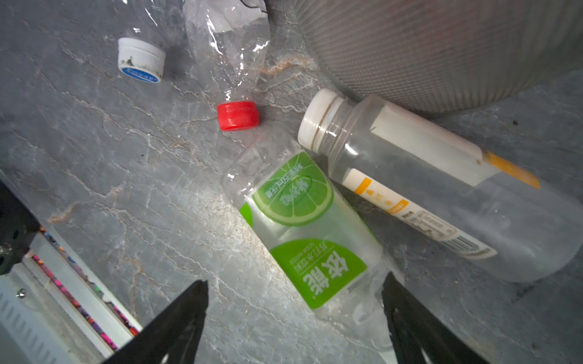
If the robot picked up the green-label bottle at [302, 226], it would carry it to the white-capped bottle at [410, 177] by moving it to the right in the frame.
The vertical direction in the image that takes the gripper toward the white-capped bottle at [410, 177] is up.
